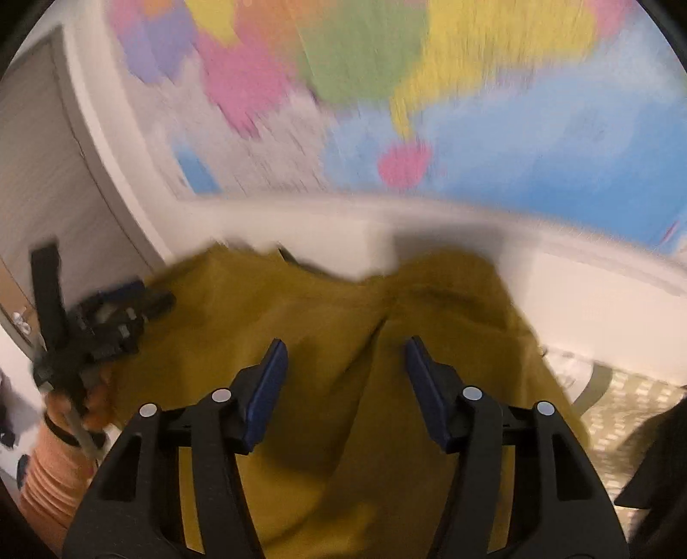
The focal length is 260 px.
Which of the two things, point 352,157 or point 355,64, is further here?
point 352,157

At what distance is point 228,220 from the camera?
36.9 centimetres

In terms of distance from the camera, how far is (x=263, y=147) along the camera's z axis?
20.7 centimetres

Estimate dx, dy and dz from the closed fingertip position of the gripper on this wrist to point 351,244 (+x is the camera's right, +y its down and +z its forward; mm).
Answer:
(6, -67, 101)

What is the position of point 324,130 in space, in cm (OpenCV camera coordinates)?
(-1.3, -10.2, 16.1)

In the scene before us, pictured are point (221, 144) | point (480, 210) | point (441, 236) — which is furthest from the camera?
point (221, 144)

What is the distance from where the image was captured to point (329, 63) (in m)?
0.119

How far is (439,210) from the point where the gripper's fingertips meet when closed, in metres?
0.102

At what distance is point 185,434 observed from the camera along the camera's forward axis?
61 mm

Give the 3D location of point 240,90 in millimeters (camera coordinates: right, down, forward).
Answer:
(-87, -159, 168)

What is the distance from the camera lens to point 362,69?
0.113 meters

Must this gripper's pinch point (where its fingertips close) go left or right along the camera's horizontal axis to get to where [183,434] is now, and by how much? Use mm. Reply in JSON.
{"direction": "left", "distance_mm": 51}

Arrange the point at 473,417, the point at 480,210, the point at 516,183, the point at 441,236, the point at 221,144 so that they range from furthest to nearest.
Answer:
the point at 221,144 → the point at 441,236 → the point at 480,210 → the point at 516,183 → the point at 473,417

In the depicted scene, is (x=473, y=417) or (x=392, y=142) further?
(x=392, y=142)

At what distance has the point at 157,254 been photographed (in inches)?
41.45

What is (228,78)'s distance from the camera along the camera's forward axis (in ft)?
0.533

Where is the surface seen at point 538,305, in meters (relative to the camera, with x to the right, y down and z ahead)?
(0.138, 0.018, 0.150)

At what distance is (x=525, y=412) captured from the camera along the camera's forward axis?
0.217 ft

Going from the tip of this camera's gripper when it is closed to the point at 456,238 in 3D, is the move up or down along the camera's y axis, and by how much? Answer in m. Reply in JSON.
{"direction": "up", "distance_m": 0.063}

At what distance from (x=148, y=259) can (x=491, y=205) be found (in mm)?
1351

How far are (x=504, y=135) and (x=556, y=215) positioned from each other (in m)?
0.050

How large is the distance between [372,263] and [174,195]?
0.475 metres

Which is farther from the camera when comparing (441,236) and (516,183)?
(441,236)

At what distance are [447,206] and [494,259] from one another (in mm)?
48

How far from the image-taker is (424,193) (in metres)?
0.153

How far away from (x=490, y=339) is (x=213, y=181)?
35.4 cm

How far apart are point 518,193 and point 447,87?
0.066 m
